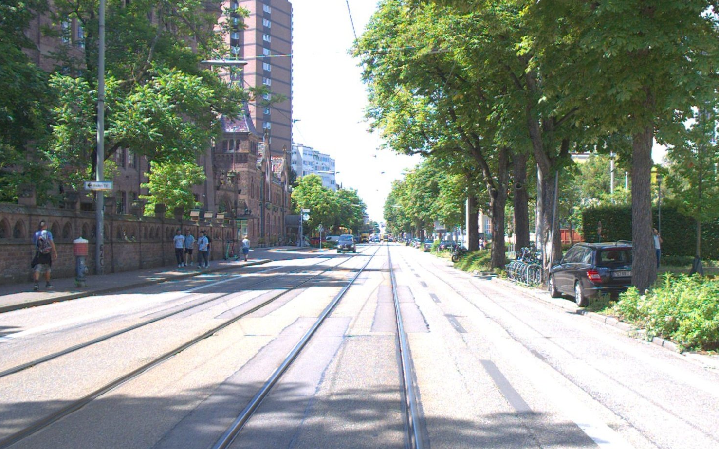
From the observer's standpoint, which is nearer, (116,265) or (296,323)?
(296,323)

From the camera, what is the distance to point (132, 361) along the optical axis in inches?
389

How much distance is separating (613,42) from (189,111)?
2594 cm

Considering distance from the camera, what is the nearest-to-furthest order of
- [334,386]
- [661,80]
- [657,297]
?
[334,386] → [657,297] → [661,80]

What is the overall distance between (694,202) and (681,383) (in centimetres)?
1934

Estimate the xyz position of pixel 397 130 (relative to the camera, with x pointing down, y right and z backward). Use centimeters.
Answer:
(-442, 187, -3868)

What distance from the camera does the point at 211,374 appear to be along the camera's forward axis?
8.78 metres

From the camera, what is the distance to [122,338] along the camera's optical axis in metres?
12.1

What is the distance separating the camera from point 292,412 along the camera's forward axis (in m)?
6.90

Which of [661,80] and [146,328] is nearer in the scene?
[146,328]

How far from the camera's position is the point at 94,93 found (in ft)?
114

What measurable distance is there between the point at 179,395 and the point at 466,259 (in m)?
35.5

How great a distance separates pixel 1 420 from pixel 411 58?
2382 cm

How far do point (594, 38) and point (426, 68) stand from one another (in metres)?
16.7

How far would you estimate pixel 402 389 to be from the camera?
310 inches

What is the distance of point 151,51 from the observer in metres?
36.5

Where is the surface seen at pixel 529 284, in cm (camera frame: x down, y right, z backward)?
(184, 544, -2491)

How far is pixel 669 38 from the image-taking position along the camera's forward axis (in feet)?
43.2

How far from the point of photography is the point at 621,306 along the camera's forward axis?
14039 millimetres

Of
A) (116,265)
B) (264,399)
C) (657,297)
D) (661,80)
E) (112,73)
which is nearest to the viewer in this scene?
(264,399)

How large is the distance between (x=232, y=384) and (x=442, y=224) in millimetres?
63710

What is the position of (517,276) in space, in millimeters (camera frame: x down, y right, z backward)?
(1672, 5368, -26381)

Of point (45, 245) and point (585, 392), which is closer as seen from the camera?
point (585, 392)
